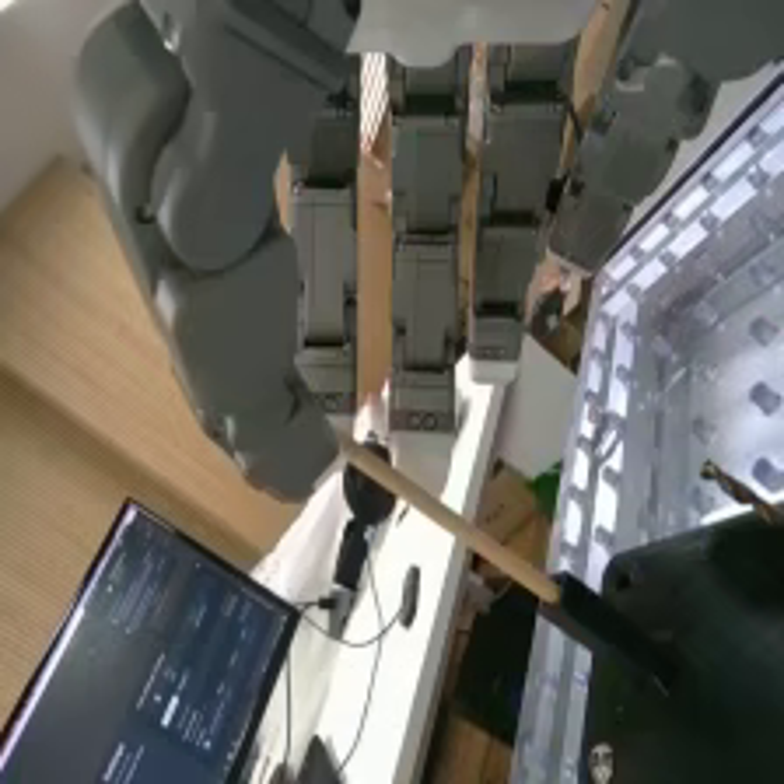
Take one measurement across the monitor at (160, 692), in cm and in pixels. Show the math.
Physical span: about 31.8 cm
Edge pixels: (57, 637), (251, 741)
Span in pixels = sqrt((251 - 57)^2 + (741 - 637)^2) = 220 px
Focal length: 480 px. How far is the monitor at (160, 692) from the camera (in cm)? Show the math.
Distance from the camera = focal length * physical span / span in pixels = 480 * 31.8 / 220 = 69.4 cm
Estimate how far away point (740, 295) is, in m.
0.206
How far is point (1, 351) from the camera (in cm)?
223.4
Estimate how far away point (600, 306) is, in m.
0.316
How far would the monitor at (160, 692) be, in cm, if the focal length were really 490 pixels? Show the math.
Distance from the camera = focal length * physical span / span in pixels = 490 * 31.8 / 220 = 70.8 cm
